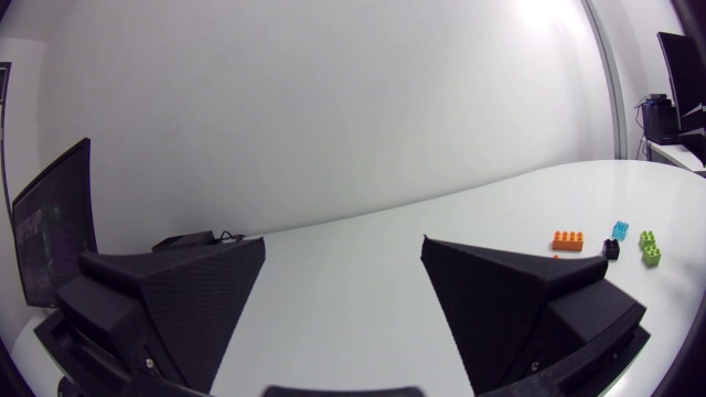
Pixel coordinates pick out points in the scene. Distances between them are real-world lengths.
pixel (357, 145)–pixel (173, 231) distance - 31 inches.
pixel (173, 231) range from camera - 33 inches.
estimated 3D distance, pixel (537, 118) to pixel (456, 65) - 16 inches.
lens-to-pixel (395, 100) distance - 29 inches.
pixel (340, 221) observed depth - 31 inches.
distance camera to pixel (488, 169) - 30 inches.
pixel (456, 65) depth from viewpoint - 28 inches.
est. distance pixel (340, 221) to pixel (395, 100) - 16 inches.
